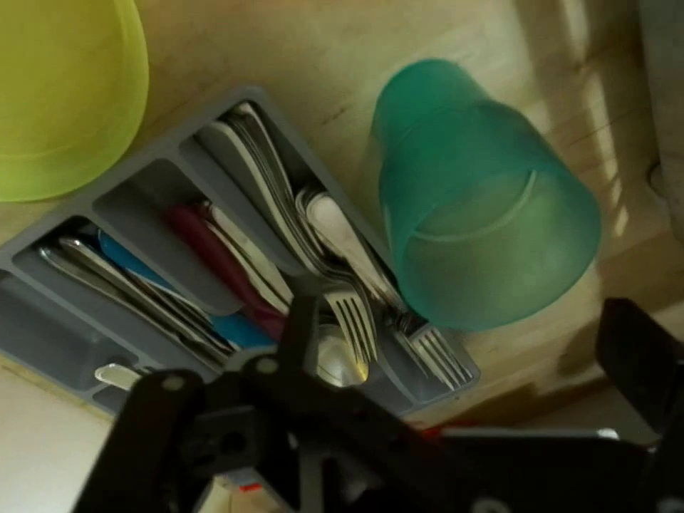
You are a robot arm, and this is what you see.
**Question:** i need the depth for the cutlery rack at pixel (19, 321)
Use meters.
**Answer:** In camera coordinates, the cutlery rack at pixel (19, 321) has a depth of 0.370 m.

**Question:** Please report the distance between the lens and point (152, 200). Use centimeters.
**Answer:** Point (152, 200) lies at roughly 33.1 cm from the camera.

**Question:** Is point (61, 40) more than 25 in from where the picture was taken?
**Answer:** No

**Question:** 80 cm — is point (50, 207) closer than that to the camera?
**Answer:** Yes

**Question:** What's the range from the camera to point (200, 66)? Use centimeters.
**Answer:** From the lens, point (200, 66) is about 29.0 cm away.

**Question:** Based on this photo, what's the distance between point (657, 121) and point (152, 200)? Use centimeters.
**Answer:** Point (152, 200) lies at a distance from point (657, 121) of about 29.5 cm.

